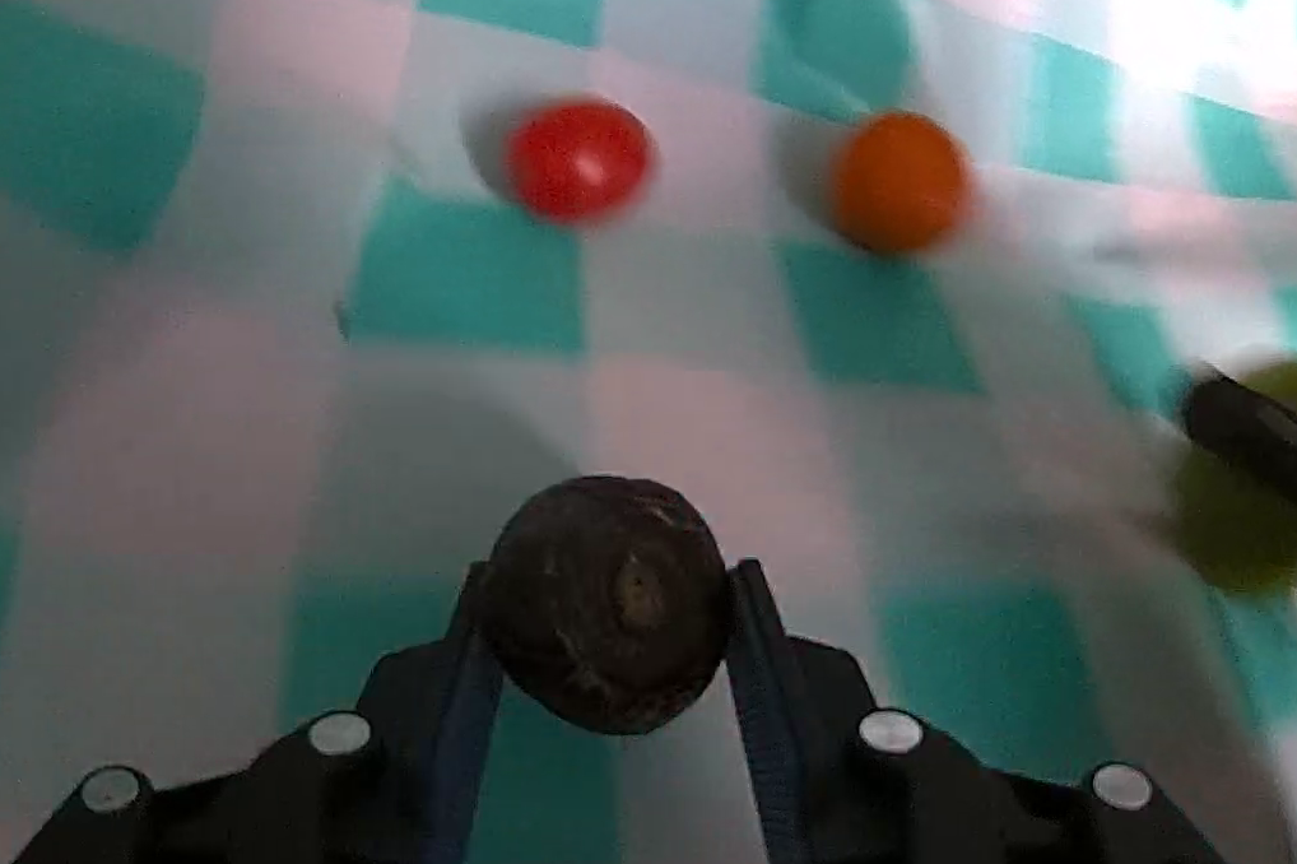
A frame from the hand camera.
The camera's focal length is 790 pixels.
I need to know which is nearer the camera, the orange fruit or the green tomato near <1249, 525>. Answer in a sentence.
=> It's the green tomato.
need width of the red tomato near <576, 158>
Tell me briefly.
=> Looks like 3.9 cm.
